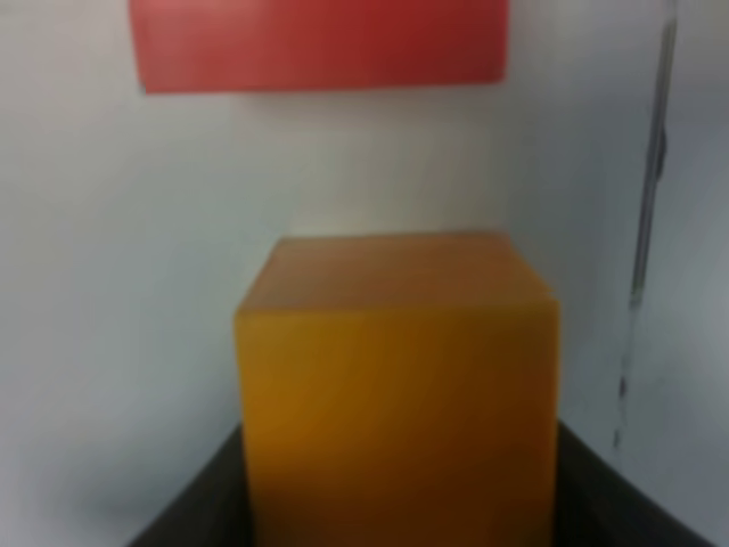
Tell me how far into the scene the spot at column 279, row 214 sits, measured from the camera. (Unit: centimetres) I'd estimate 12.0 centimetres.
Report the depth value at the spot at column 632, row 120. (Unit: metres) The depth is 0.120 metres.
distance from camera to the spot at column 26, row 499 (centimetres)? Somewhere near 13.7 centimetres.
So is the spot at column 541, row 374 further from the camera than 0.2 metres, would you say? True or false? False.
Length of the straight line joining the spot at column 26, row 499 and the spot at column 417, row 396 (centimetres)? approx 9.3 centimetres
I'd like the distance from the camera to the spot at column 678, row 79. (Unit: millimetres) 118 millimetres from the camera.
